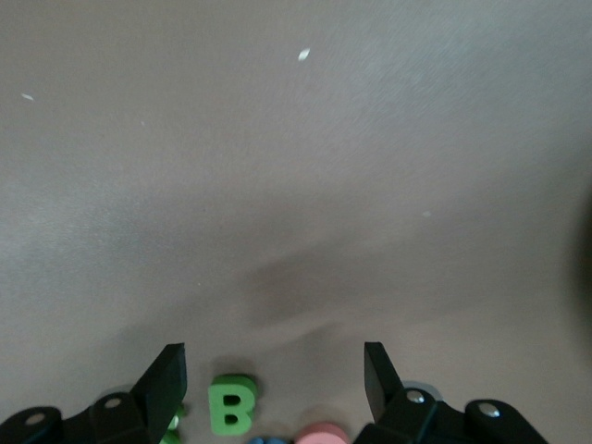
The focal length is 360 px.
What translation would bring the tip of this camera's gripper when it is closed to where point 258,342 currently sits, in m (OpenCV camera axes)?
(-0.011, 0.006, 0.032)

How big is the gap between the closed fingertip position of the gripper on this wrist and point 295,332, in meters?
0.03

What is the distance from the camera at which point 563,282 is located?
188mm

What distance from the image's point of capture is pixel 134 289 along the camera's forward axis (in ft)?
0.63

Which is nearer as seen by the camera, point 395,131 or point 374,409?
point 374,409

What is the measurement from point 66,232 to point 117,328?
58mm

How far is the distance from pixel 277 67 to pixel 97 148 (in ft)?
0.32

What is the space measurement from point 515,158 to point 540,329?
9.5cm

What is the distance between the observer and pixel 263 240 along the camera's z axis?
0.609 ft

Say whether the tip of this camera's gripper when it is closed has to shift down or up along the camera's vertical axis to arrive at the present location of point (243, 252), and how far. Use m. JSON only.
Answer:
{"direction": "up", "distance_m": 0.044}

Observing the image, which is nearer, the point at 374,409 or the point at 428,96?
the point at 374,409

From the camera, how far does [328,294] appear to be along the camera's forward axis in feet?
0.63

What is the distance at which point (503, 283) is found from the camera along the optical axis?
7.43 inches

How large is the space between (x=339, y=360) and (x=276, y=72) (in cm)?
15.4

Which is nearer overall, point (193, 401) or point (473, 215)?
point (473, 215)

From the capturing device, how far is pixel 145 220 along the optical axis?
18.4 cm

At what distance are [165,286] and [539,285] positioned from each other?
19.9 centimetres

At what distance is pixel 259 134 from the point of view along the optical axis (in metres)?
0.18

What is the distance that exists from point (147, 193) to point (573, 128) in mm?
215

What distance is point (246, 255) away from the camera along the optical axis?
0.613 ft

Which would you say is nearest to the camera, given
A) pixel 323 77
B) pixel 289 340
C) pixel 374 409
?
pixel 374 409

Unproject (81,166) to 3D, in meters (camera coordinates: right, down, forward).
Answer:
(-0.109, -0.029, 0.179)

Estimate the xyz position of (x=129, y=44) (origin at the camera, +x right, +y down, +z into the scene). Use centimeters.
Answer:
(-8.0, -8.5, 16.9)

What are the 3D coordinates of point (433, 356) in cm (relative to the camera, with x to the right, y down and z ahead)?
(7.5, 7.4, 19.7)

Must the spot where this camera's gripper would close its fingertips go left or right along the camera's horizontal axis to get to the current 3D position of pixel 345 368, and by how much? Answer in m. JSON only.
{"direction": "right", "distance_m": 0.037}

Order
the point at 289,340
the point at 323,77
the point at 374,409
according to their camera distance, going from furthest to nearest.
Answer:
the point at 289,340
the point at 323,77
the point at 374,409

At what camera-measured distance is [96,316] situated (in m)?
0.19
